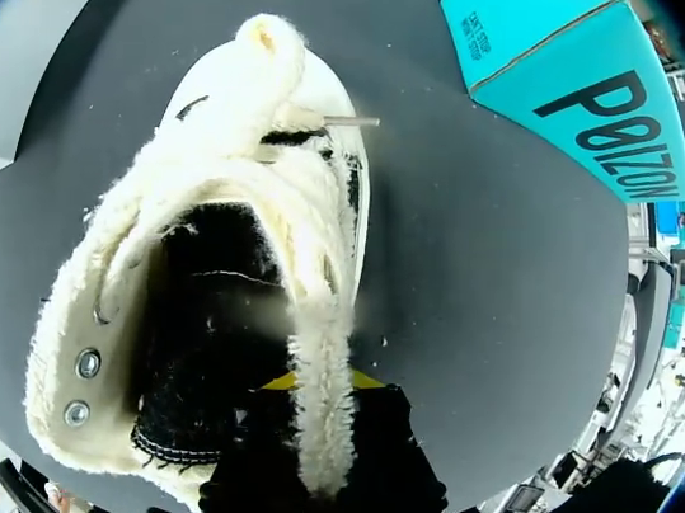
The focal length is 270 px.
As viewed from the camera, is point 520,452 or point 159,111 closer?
point 159,111

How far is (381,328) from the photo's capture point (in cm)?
14.6

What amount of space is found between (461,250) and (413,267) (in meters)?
0.037

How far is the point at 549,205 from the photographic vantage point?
18.0 cm

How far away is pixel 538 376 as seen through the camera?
0.612ft

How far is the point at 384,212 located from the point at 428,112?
0.255 feet

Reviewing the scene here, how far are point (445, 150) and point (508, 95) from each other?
0.075m

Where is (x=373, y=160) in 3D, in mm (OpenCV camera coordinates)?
(17, -53, 142)

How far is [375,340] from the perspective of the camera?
146 mm

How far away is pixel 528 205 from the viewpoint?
17.2cm

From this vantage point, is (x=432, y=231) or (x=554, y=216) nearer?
(x=432, y=231)

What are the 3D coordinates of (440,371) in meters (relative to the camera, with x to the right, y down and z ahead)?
(0.065, 0.075, 0.157)

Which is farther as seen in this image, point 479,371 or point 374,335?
point 479,371

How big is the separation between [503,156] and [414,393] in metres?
0.180

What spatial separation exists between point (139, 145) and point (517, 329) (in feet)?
0.949

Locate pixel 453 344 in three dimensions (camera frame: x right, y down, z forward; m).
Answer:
(0.073, 0.057, 0.158)

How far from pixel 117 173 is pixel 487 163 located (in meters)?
0.238

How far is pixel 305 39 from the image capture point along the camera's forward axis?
0.430 ft

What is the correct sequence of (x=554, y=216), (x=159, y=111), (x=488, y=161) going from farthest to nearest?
(x=554, y=216)
(x=488, y=161)
(x=159, y=111)

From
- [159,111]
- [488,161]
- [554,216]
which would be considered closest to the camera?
[159,111]

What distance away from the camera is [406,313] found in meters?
0.149

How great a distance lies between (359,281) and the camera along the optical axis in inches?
5.56

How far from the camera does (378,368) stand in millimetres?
147
